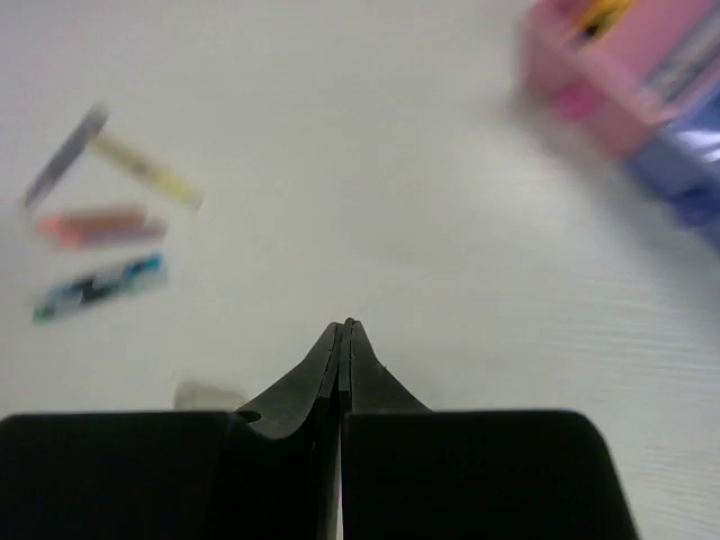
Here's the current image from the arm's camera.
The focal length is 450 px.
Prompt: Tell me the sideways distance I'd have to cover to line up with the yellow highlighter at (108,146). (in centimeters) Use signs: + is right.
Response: -19.4

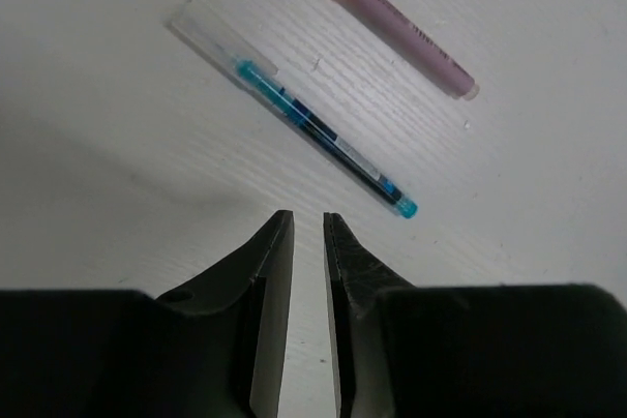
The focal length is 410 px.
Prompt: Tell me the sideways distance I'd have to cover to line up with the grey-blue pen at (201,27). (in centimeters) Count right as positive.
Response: -4.3

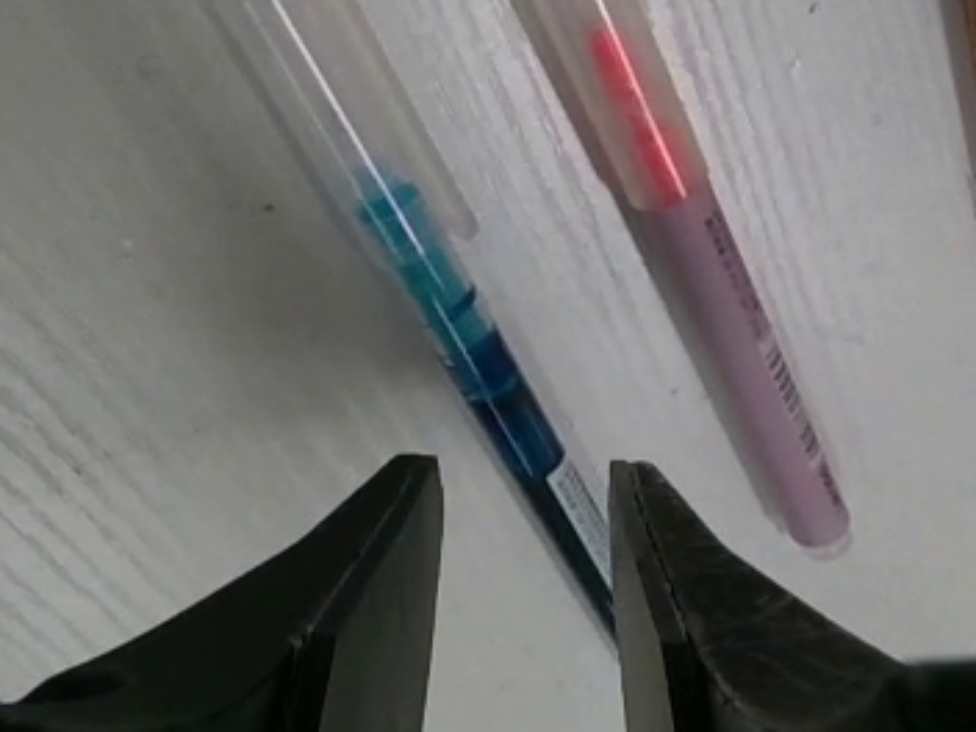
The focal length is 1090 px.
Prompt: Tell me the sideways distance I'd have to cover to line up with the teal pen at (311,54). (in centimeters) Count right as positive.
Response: -2.5

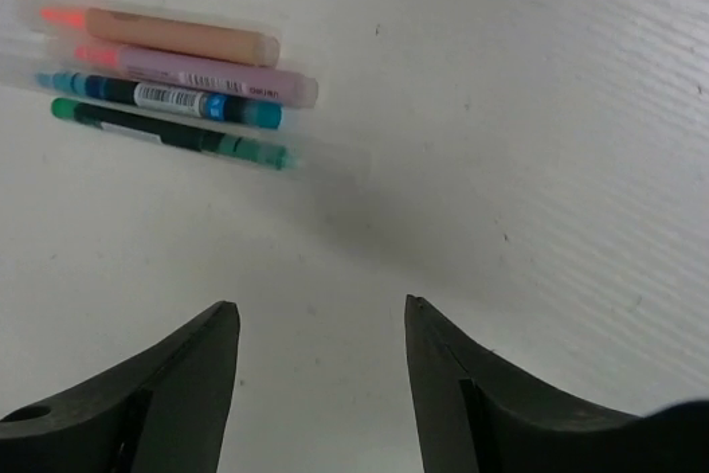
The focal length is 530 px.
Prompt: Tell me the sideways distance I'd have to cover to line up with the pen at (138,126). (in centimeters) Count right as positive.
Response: -7.4

